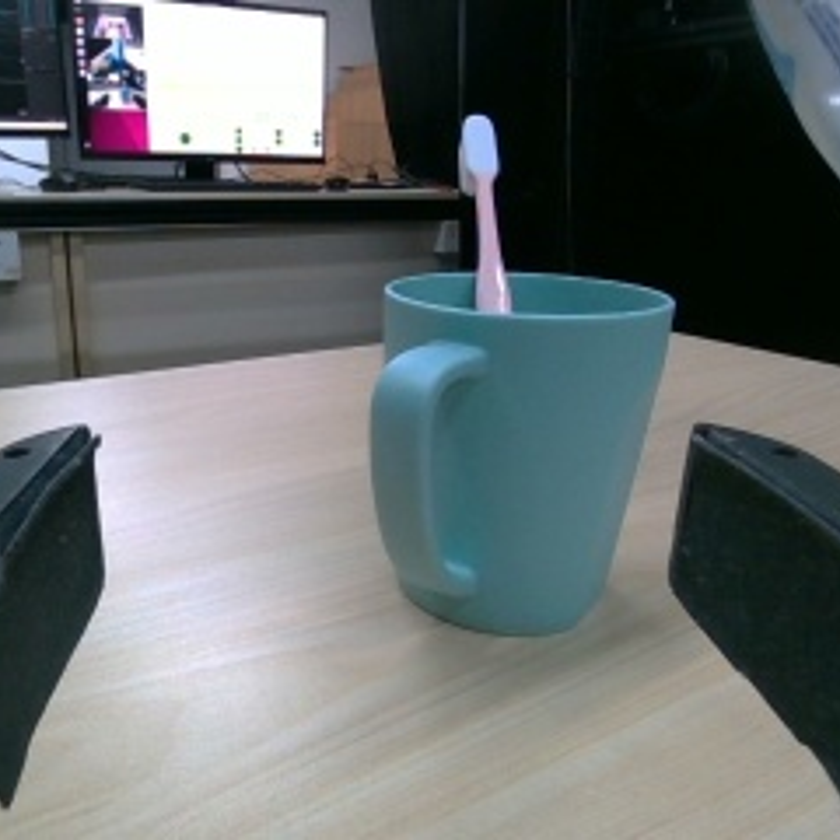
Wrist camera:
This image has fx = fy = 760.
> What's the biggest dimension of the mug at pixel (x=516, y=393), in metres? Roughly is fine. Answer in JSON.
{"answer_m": 0.12}
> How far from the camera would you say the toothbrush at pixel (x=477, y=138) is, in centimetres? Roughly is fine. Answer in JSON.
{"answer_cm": 28}
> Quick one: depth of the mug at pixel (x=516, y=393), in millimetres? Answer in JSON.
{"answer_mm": 199}
